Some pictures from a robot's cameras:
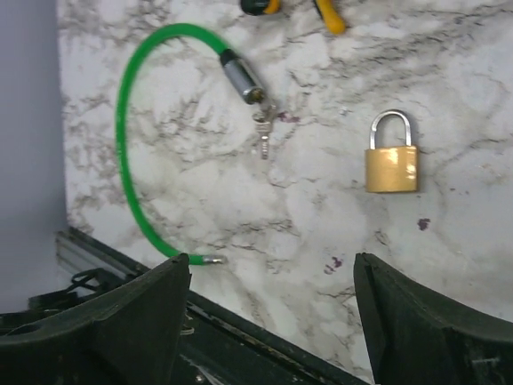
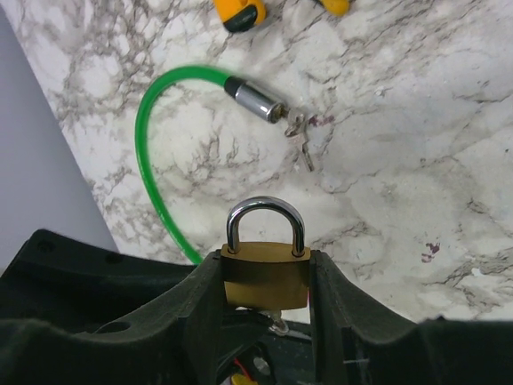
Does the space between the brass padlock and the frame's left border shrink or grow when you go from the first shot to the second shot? Shrink.
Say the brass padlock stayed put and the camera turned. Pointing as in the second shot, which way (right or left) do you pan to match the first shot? Left.
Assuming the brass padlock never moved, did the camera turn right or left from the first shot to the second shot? Right.
